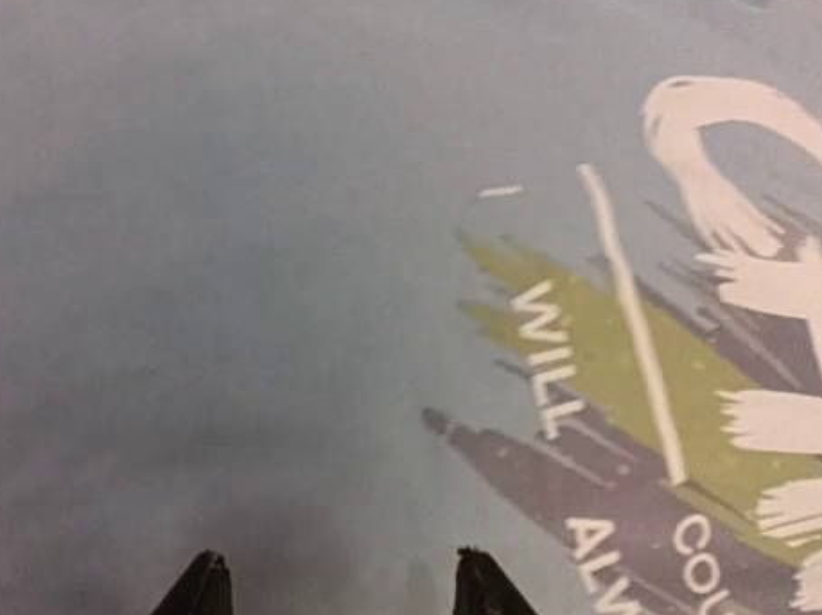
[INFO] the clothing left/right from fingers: left: 3 mm
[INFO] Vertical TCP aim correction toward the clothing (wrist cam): up
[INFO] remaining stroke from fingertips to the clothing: 76 mm
